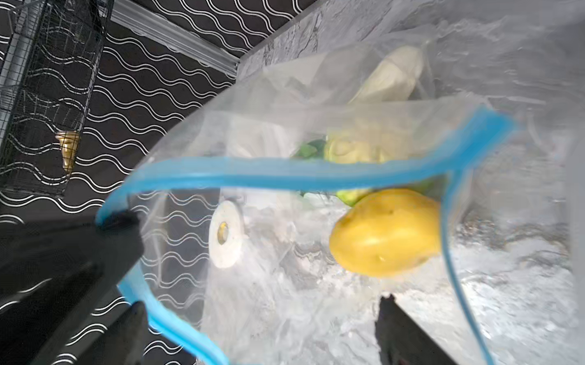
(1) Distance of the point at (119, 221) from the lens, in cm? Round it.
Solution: Around 10 centimeters
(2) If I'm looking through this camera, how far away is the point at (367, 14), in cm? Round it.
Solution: Around 38 centimeters
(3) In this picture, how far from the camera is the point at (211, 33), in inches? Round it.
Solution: Around 24 inches
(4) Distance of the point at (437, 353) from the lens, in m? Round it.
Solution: Around 0.08 meters
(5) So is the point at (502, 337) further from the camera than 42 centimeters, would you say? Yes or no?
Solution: No
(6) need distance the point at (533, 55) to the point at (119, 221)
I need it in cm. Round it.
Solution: Around 32 centimeters
